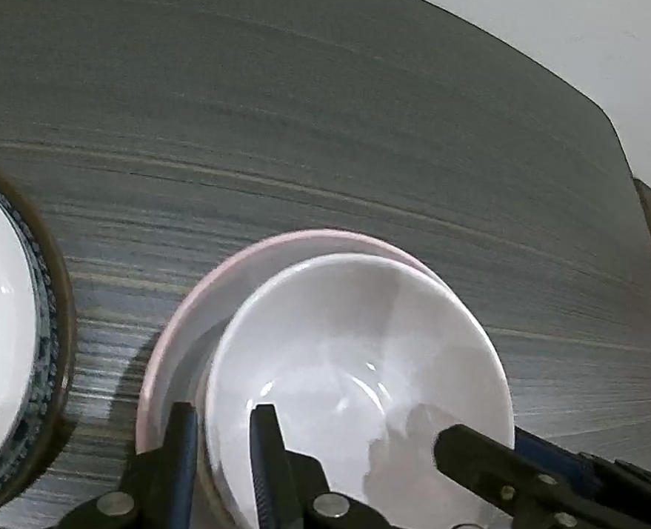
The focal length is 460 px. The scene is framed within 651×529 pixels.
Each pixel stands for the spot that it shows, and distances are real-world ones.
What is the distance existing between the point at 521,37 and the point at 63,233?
59.9 centimetres

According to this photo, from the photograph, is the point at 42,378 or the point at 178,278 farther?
the point at 178,278

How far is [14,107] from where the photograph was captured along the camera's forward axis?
0.222 meters

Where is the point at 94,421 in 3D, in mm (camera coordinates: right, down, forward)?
(-109, 76, 191)

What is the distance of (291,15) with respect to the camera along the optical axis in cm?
35.5

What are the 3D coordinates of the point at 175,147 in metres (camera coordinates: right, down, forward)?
(-0.088, -0.072, 0.262)

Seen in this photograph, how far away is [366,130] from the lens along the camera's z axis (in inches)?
13.44

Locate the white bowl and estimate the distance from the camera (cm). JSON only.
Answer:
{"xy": [358, 367], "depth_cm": 19.3}

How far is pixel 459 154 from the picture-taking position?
0.387m

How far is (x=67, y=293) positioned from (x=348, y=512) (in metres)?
0.162

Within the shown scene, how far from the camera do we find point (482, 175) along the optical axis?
0.393m

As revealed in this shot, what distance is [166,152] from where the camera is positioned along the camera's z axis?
0.845ft

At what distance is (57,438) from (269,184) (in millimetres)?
192

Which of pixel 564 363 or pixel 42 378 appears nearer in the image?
pixel 42 378

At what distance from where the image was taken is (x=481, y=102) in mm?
442

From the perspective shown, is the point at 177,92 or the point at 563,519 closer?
the point at 563,519

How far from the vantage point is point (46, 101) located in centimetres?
23.3

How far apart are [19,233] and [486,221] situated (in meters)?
0.341
